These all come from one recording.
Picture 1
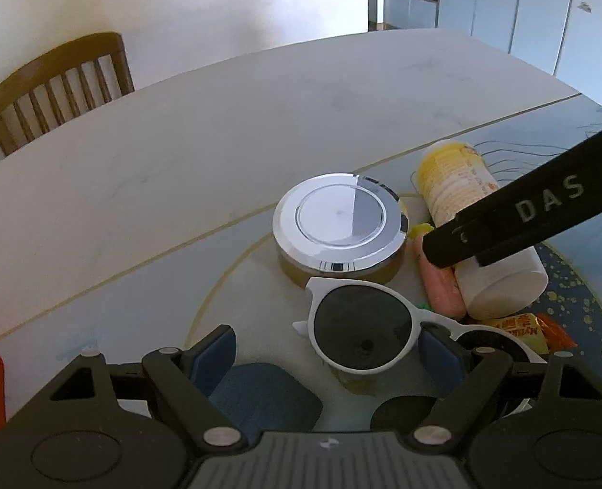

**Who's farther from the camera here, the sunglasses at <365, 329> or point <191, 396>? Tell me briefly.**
The sunglasses at <365, 329> is deeper.

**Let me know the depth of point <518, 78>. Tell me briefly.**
The camera is 14.2 in from point <518, 78>.

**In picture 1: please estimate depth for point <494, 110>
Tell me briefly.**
About 12.0 in.

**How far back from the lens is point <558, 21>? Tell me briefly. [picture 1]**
Its depth is about 50.2 in.

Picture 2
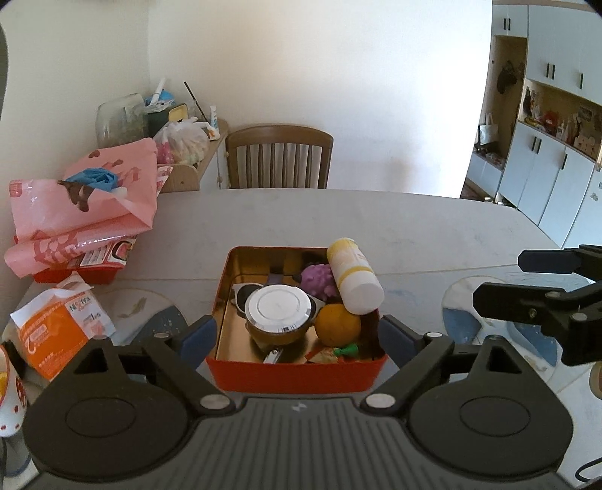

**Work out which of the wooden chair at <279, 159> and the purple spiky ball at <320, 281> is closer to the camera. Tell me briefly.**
It looks like the purple spiky ball is nearer.

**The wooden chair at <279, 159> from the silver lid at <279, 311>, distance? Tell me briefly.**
They're about 39.7 in apart.

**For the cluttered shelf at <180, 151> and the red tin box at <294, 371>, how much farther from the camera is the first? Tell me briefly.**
16.6 in.

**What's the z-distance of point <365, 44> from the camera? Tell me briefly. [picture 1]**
Its depth is about 17.0 in.

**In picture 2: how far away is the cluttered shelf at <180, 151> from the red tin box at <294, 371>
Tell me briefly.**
Just about 25.3 in.

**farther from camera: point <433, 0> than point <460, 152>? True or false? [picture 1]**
True.

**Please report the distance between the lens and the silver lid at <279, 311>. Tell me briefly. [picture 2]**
It's about 12.0 in away.

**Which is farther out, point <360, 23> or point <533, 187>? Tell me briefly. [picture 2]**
The farther one is point <533, 187>.

